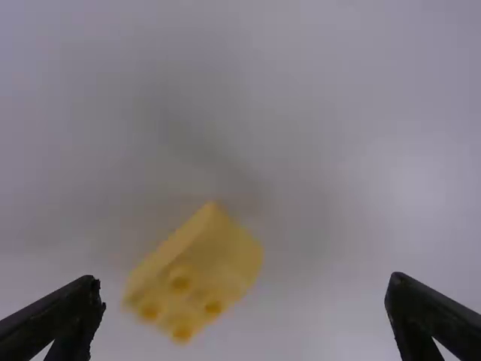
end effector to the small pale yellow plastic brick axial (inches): 0.4
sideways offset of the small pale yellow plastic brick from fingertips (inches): left by 0.5
